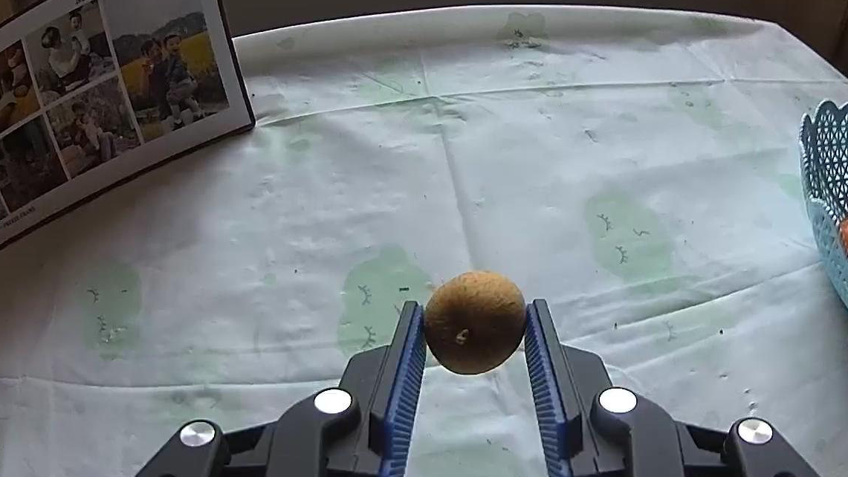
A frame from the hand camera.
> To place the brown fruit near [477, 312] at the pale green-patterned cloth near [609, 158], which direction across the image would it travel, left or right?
right
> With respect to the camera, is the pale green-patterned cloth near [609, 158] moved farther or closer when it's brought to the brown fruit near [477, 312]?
closer
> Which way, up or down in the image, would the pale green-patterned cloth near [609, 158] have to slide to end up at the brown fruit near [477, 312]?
down
